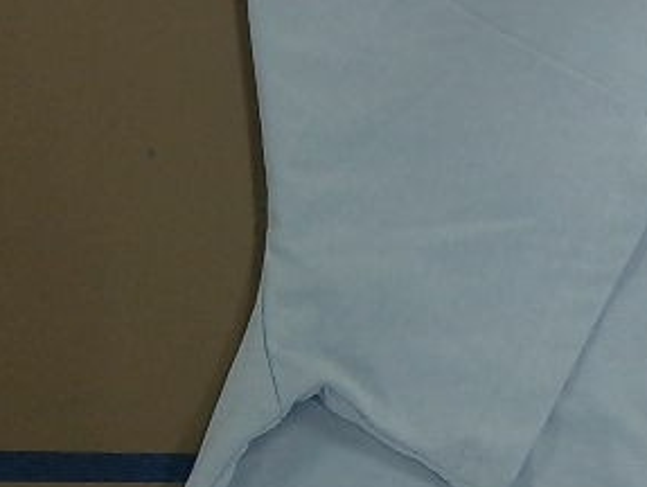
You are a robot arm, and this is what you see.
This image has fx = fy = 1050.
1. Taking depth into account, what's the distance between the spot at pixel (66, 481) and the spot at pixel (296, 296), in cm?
10.1 centimeters
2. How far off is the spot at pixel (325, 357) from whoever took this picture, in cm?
38.3 centimeters
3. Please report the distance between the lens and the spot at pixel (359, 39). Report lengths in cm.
43.8 centimeters
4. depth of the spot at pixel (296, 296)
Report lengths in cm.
39.2 centimeters
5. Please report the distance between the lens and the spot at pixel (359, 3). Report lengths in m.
0.444 meters
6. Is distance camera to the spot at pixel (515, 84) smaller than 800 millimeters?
yes
